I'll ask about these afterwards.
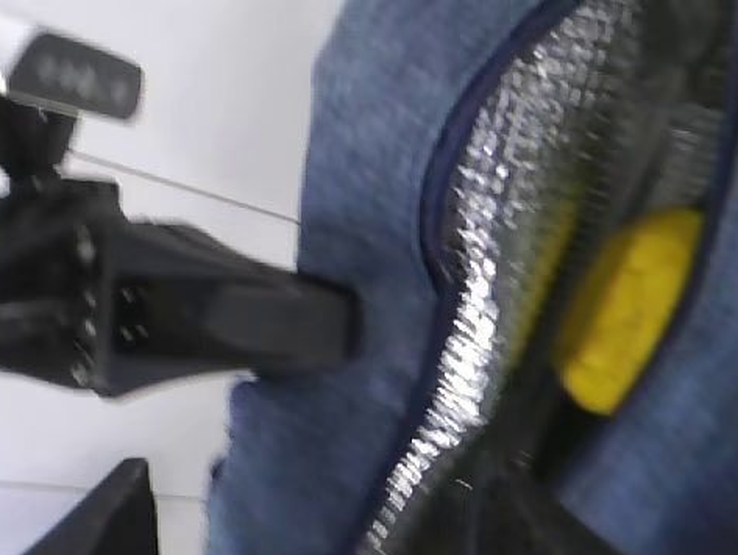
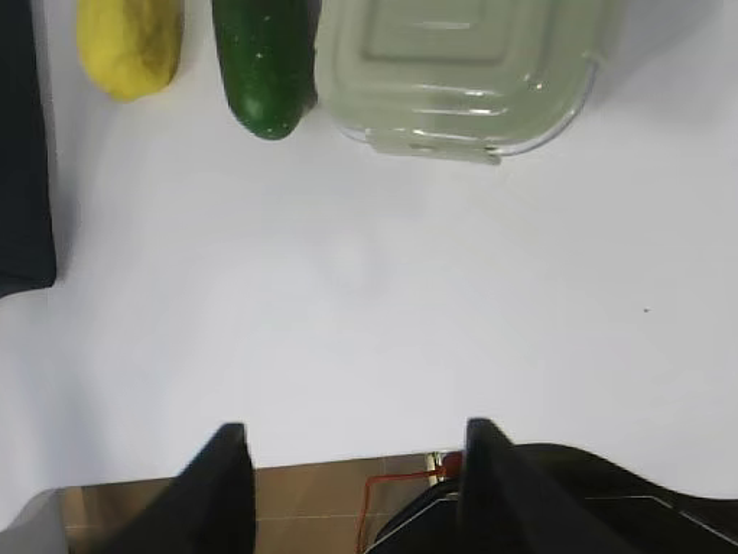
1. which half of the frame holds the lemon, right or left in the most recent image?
left
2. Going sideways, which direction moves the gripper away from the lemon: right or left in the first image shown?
left
